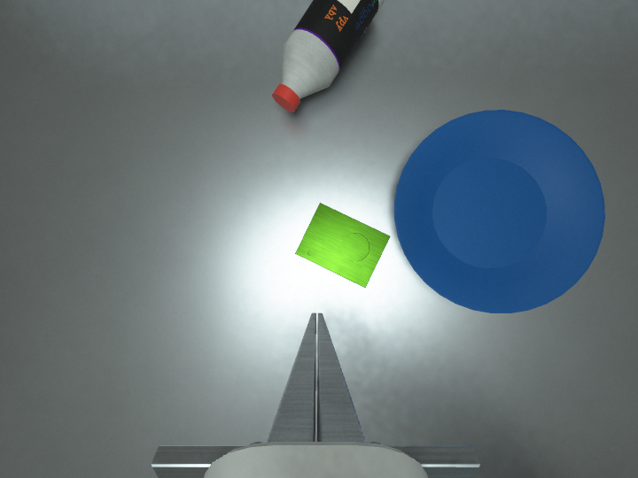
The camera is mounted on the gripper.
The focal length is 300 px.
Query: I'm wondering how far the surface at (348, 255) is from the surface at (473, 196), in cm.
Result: about 16 cm
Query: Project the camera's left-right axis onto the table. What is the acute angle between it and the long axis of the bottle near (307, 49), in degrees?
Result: about 57 deg
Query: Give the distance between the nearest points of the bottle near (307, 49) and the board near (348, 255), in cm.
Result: about 11 cm
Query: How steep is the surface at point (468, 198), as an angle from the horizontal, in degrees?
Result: about 0 deg
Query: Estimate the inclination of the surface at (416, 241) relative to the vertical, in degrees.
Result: about 66 deg
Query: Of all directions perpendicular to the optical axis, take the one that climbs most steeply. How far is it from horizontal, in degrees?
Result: about 4 deg
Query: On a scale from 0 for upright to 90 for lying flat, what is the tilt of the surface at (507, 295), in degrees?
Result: about 66 deg
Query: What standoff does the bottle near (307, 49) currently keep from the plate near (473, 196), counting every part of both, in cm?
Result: about 12 cm
